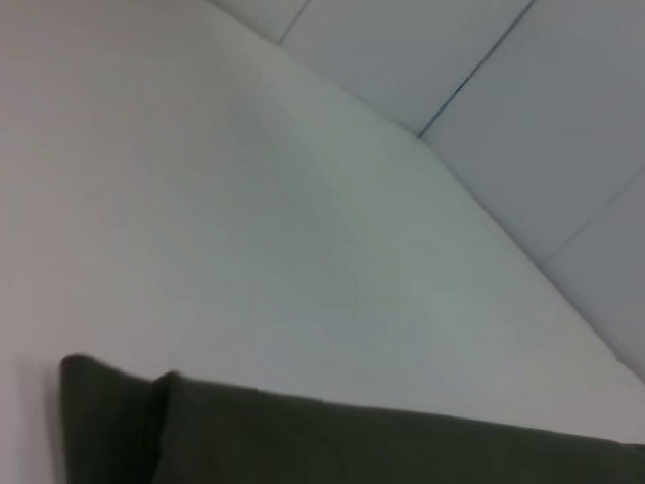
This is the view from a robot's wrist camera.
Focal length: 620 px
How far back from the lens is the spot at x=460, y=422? around 37.6 cm
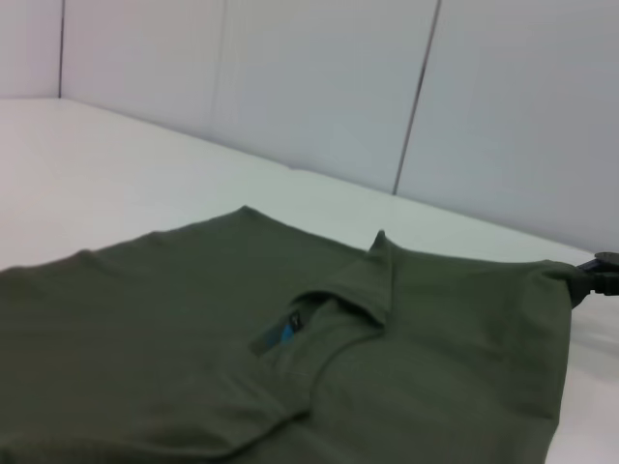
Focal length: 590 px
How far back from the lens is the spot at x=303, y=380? around 39.2 cm
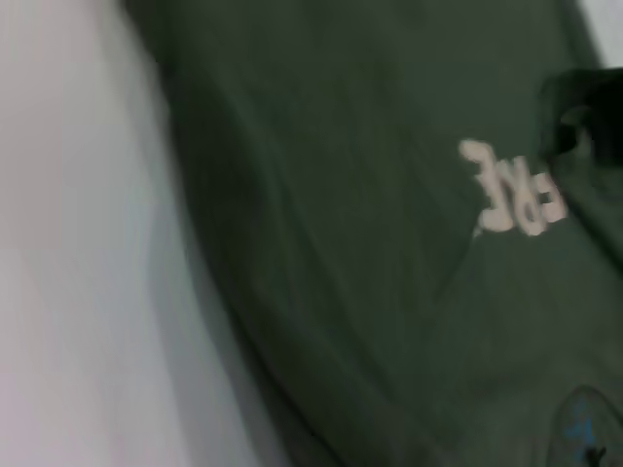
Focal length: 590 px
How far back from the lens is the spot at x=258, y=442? around 18.2 cm
